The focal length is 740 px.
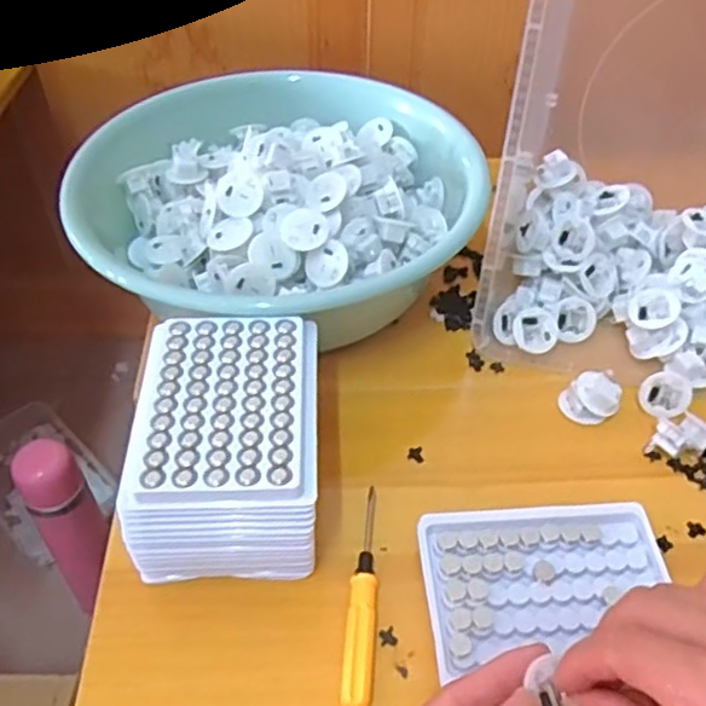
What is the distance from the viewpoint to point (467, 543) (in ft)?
1.334

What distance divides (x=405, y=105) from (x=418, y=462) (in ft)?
0.928

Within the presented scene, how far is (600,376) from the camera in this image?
483 millimetres

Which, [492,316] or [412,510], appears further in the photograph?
[492,316]

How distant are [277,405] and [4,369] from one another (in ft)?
2.688

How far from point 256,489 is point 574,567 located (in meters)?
0.181

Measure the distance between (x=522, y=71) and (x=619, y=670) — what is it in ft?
1.008

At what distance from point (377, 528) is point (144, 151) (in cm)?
33.1

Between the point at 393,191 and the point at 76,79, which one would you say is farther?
the point at 76,79

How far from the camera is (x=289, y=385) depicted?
398mm

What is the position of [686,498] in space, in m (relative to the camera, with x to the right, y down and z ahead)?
(0.206, 0.090, 0.456)

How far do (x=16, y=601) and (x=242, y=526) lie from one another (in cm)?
65.3

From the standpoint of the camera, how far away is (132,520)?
14.34 inches

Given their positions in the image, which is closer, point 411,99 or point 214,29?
point 411,99

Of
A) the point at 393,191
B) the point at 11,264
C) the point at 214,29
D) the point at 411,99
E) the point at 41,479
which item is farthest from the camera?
the point at 11,264

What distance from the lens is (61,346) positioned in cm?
112.4

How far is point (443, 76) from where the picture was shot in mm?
844

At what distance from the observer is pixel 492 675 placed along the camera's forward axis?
0.328 m

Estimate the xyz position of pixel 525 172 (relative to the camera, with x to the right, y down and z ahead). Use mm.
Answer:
(130, -137, 558)

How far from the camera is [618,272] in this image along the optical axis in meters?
0.534

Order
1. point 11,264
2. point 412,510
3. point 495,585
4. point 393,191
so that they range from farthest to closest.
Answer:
point 11,264, point 393,191, point 412,510, point 495,585

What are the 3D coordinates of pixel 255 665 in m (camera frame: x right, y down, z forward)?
(-0.051, 0.165, 0.388)

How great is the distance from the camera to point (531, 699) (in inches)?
12.28
